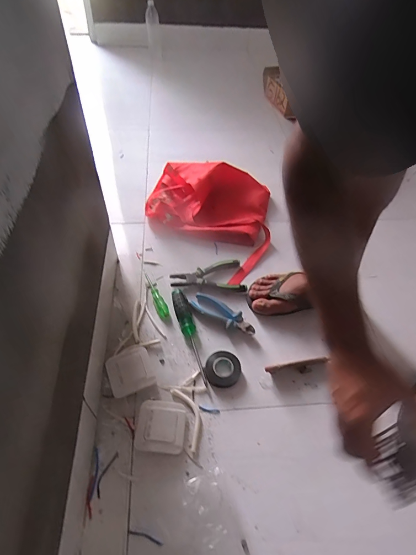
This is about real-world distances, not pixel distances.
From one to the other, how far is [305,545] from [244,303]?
0.41 meters

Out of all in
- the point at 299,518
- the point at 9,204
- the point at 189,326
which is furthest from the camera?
the point at 189,326

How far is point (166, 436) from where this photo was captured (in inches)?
21.08

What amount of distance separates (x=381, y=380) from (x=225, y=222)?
0.60 metres

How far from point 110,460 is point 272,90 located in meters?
1.46

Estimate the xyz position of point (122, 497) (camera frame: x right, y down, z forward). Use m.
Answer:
(-0.129, 0.330, 0.496)

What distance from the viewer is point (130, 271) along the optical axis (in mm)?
796

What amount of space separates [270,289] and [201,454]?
0.35m

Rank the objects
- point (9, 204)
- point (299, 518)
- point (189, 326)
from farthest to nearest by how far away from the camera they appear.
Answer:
point (189, 326) > point (299, 518) > point (9, 204)

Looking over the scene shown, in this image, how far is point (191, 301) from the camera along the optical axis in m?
0.74

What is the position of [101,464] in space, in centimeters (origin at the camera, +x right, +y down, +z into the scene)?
(-17.0, 29.7, 52.5)

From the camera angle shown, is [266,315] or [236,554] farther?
[266,315]

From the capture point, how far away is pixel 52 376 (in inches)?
15.15

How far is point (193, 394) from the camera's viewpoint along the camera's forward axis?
60.4 centimetres

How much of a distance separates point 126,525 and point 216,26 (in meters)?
2.59

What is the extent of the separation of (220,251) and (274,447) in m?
0.47

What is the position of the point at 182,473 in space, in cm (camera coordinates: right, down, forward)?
(-4.1, 31.2, 52.5)

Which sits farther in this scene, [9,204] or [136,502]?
[136,502]

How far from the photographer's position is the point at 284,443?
0.56 m

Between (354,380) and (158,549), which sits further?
(158,549)

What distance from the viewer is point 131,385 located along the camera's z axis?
1.944ft

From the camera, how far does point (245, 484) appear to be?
517 mm

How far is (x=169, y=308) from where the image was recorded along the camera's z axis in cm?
71.0
